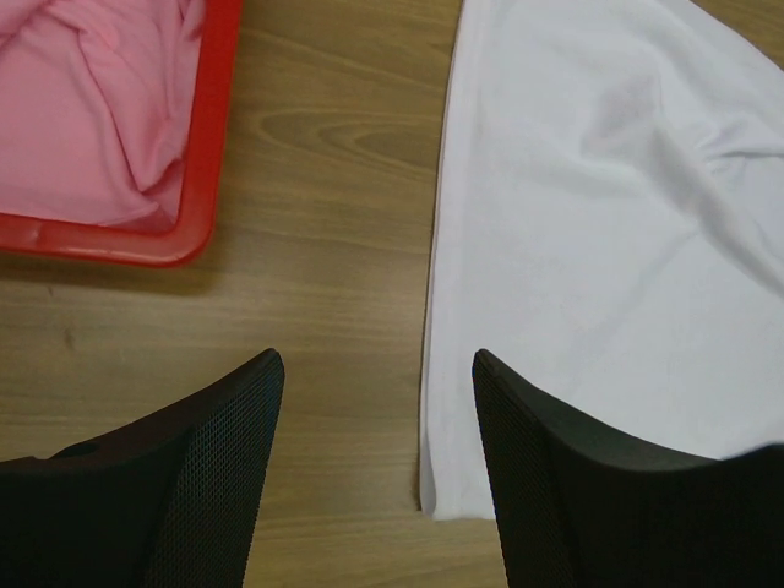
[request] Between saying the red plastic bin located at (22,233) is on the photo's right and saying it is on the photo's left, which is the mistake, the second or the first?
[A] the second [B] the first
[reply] [B]
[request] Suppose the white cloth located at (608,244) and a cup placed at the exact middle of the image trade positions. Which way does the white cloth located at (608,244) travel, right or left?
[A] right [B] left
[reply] [B]
